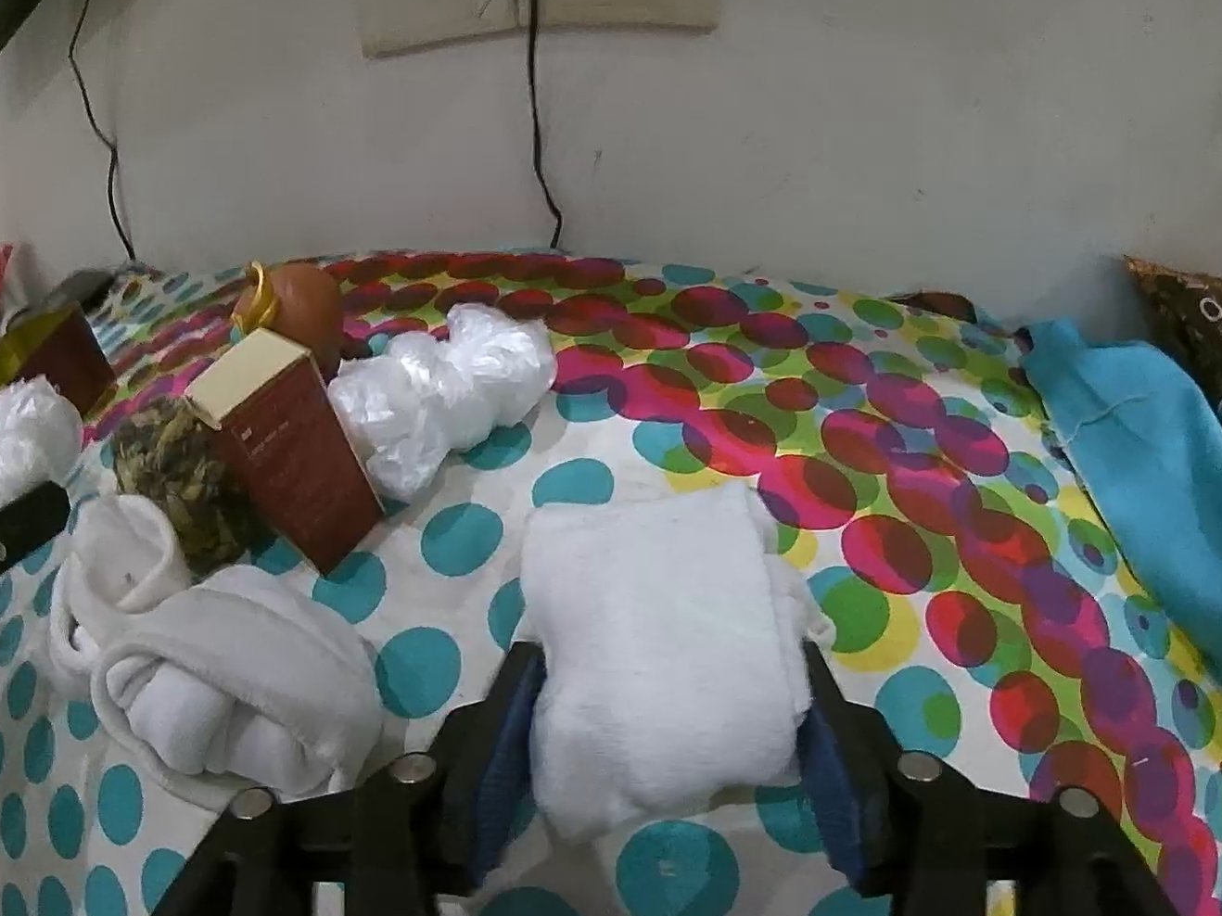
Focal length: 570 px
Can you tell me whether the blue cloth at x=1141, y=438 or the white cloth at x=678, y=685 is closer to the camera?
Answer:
Weighing the blue cloth at x=1141, y=438 against the white cloth at x=678, y=685 for camera distance, the nearer is the white cloth.
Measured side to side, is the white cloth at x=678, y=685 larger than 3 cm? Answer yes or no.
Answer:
Yes
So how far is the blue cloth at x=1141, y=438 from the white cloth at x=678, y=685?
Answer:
The blue cloth at x=1141, y=438 and the white cloth at x=678, y=685 are 18.8 cm apart.
